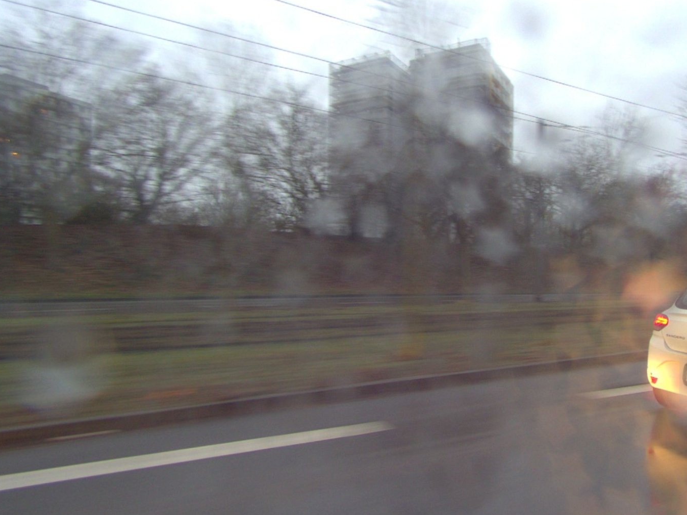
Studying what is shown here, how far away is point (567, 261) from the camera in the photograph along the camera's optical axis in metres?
42.1

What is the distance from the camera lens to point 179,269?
26.9m

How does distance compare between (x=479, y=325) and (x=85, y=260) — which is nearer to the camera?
(x=479, y=325)

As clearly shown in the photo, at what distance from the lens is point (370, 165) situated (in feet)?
114

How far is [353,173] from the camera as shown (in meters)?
29.0

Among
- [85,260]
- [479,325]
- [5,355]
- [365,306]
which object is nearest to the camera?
[5,355]

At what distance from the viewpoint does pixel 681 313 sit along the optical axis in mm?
4122

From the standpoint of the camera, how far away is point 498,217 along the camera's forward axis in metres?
45.2

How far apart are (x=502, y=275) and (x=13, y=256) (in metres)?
30.3

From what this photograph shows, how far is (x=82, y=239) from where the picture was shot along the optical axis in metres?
27.4

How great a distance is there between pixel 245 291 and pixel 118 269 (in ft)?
20.1

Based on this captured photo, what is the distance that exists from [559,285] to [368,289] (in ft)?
61.7

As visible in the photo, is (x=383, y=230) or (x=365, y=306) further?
(x=383, y=230)

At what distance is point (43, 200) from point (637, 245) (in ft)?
180

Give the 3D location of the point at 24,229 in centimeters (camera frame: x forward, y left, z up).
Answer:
(2672, 1585, 136)

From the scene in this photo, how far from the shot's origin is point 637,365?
173 inches

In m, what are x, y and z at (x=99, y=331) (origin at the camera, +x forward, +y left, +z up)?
(9.92, 4.56, -1.34)

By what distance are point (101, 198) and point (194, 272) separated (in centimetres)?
797

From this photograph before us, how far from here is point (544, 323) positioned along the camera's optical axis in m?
11.8

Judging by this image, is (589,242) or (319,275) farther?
(589,242)

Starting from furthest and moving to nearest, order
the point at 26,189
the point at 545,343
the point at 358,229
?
the point at 358,229
the point at 26,189
the point at 545,343

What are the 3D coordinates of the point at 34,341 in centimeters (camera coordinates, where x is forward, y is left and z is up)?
(852, 492, -130)

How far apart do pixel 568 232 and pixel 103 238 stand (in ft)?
115
